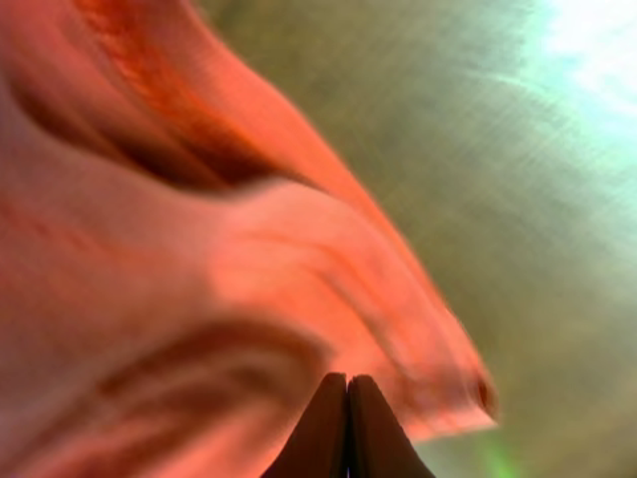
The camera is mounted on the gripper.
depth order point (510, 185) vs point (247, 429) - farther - point (247, 429)
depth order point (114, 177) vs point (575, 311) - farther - point (575, 311)
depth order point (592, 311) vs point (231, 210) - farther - point (592, 311)
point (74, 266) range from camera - 7.6cm
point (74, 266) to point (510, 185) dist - 8.0cm
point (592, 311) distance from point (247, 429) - 9.2cm
